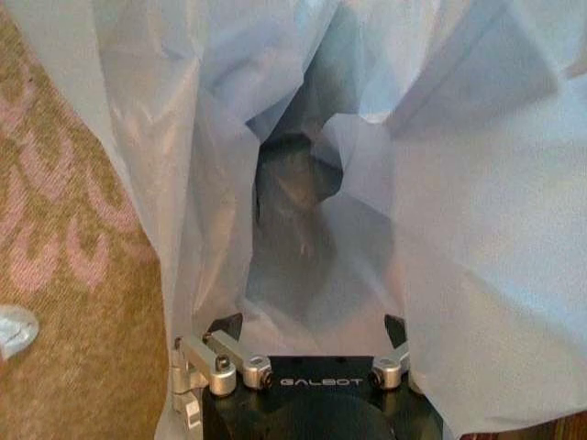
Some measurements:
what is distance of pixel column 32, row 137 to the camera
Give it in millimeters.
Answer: 348 mm.
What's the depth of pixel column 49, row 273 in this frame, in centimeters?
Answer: 36.2 cm.
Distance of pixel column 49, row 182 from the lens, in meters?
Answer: 0.359 m.
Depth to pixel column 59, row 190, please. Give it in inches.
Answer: 14.3 in.
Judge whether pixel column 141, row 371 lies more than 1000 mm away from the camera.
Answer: Nope.
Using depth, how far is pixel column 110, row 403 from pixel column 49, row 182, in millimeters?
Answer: 228 mm.
